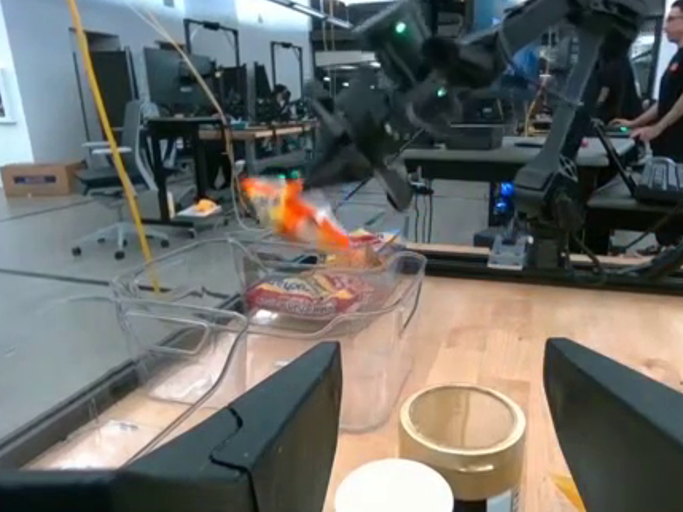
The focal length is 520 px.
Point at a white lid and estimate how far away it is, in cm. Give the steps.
Position in the image: (395, 498)
Edge pixels: (335, 503), (452, 503)
Apparent size = 452 - 335 = 117 px
Physical size: about 4.3 cm
Depth = focal length * physical size / apparent size = 520 * 4.3 / 117 = 19.1 cm
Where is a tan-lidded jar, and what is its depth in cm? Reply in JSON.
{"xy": [462, 420], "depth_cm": 25.1}
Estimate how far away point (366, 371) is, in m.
0.46
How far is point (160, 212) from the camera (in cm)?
410.0
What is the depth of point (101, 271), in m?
3.44
